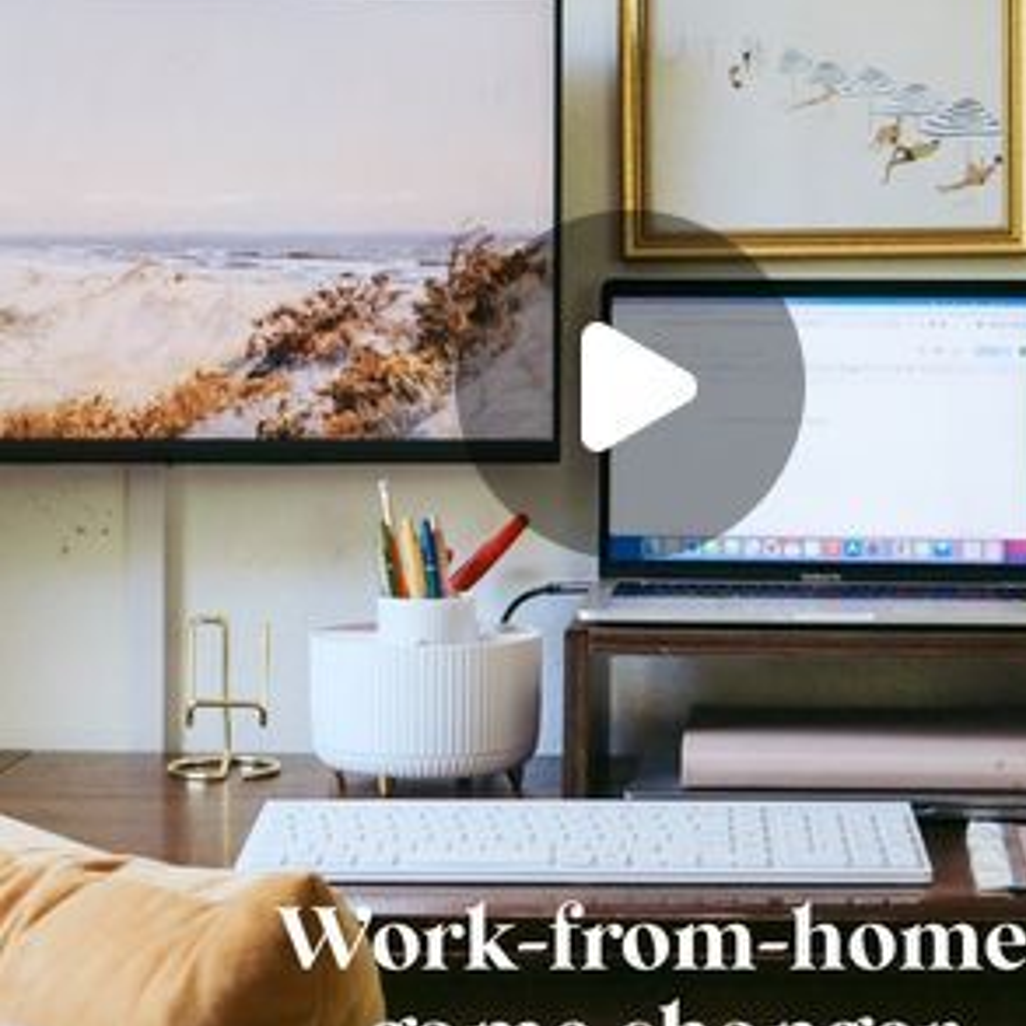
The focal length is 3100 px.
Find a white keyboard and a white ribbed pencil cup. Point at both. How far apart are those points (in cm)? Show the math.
White keyboard: pixel (590, 842), depth ≈ 185.2 cm
White ribbed pencil cup: pixel (425, 702), depth ≈ 200.3 cm
Gap across the image ≈ 12.8 cm
Depth gap = 200.3 - 185.2 = 15.1 cm
Distance = √(gap across the image² + depth gap²) = √(12.8² + 15.1²) = 19.8 cm
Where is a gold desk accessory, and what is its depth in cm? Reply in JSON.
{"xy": [222, 709], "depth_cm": 216.9}
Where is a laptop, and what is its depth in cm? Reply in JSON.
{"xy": [835, 456], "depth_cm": 212.4}
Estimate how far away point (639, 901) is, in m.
1.769
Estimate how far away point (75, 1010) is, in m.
1.300
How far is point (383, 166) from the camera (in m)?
2.183
